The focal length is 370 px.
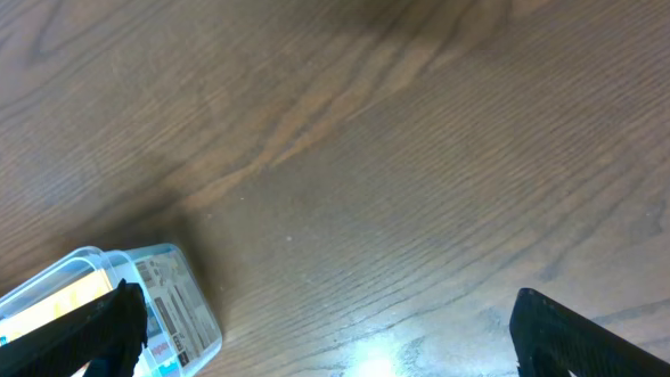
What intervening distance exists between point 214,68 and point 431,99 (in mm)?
194

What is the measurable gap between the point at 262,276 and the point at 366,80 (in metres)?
0.190

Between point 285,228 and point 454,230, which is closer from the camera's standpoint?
point 454,230

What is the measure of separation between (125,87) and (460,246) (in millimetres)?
342

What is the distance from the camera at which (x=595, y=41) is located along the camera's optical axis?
0.849ft

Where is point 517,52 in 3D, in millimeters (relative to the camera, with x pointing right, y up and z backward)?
(135, 100, -271)

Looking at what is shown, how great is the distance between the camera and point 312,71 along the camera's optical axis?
30.9 centimetres

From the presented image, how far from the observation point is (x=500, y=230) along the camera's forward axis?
279 mm

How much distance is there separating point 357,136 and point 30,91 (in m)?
0.361

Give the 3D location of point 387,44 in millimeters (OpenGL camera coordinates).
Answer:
(42, 115, -294)

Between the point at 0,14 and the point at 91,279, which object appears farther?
the point at 0,14

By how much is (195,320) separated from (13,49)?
1.176 feet

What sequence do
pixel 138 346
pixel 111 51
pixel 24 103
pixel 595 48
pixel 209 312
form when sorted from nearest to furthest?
pixel 138 346
pixel 595 48
pixel 209 312
pixel 111 51
pixel 24 103

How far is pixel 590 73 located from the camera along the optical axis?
26.0cm

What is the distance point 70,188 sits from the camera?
377mm

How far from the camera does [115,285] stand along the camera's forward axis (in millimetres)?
263

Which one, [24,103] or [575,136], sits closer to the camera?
[575,136]

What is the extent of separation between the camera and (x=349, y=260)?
30.8 cm

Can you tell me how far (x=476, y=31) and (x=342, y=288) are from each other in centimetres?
22.9

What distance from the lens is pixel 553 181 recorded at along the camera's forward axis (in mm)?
269

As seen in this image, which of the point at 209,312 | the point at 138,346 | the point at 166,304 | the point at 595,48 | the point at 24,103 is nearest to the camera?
the point at 138,346

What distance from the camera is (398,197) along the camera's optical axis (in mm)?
297

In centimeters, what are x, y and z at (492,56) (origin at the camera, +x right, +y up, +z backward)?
(11.8, 9.9, -27.5)
